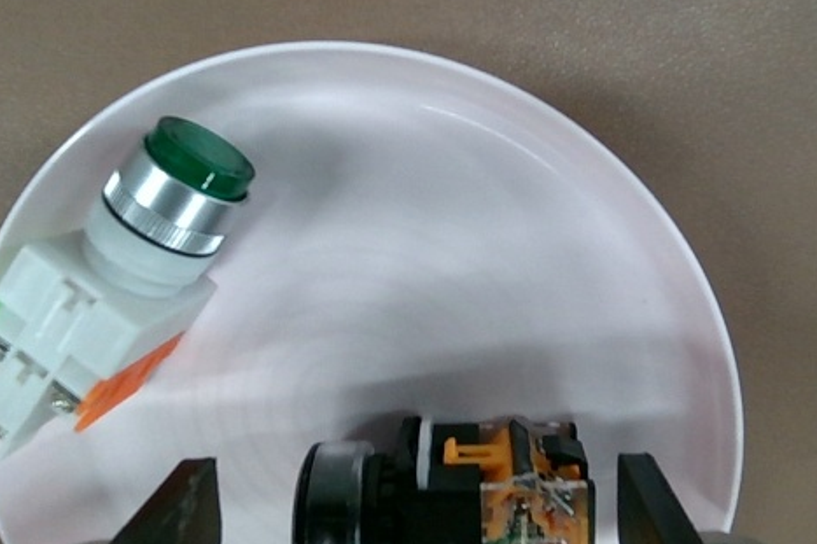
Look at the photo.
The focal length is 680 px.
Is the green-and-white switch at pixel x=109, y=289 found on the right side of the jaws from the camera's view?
no
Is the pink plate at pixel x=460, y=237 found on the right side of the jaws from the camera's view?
yes
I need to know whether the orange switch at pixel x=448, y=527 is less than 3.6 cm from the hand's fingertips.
yes
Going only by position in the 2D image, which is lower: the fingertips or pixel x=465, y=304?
the fingertips
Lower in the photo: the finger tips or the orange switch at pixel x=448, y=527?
the orange switch at pixel x=448, y=527
